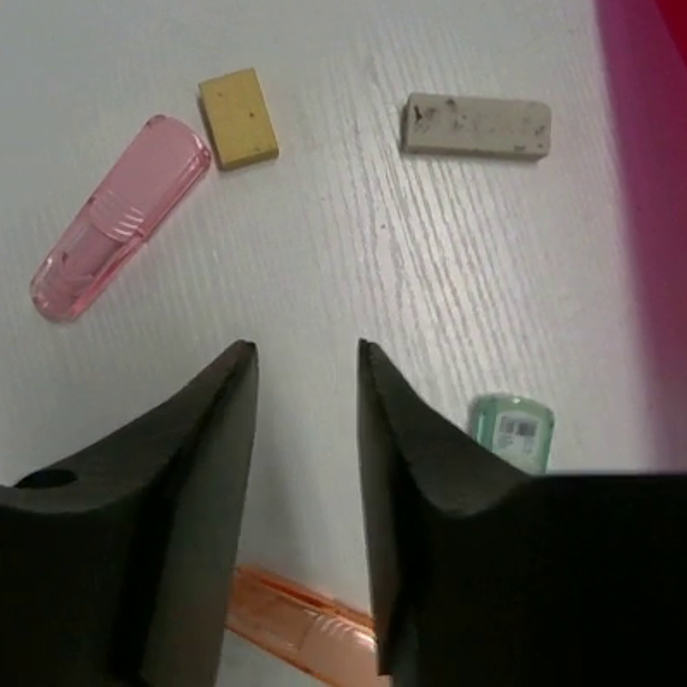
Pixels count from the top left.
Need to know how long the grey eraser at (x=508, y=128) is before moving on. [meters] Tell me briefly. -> The longest visible dimension of the grey eraser at (x=508, y=128) is 0.056 m.
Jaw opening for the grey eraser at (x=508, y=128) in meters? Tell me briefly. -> A grasp on the grey eraser at (x=508, y=128) requires a jaw opening of about 0.021 m.
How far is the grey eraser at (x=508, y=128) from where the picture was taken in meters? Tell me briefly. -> The range from the camera to the grey eraser at (x=508, y=128) is 0.253 m.
